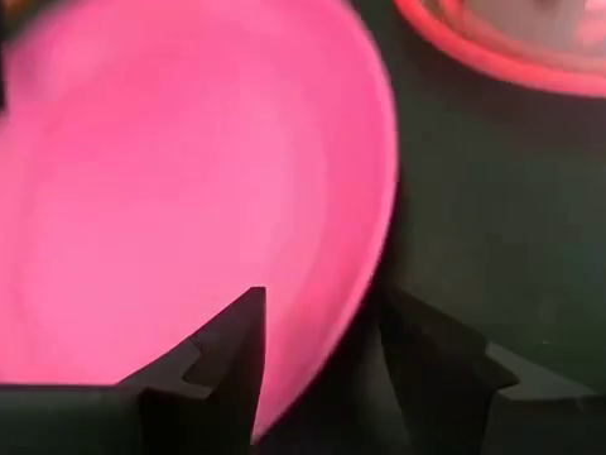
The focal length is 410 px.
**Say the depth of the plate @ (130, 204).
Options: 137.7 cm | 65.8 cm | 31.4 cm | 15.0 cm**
15.0 cm

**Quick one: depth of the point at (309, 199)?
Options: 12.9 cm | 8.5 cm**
12.9 cm

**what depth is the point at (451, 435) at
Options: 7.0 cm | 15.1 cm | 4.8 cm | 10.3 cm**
7.0 cm

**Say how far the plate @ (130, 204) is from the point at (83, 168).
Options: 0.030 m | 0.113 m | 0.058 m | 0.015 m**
0.030 m

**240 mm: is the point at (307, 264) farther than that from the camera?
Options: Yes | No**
No

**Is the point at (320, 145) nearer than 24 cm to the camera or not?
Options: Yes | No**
Yes

